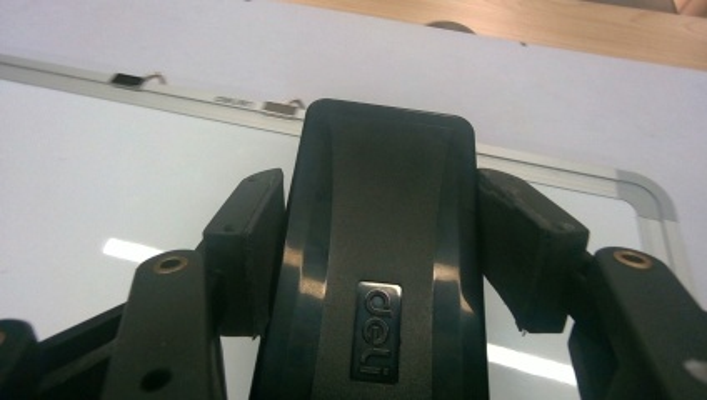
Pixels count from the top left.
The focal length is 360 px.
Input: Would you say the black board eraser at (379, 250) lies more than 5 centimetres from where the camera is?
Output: Yes
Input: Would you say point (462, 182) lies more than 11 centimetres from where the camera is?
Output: No
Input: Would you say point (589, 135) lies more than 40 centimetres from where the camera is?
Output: No
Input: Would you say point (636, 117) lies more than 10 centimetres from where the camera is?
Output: Yes
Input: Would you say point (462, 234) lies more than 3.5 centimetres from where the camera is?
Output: Yes
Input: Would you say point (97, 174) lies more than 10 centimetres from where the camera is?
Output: Yes
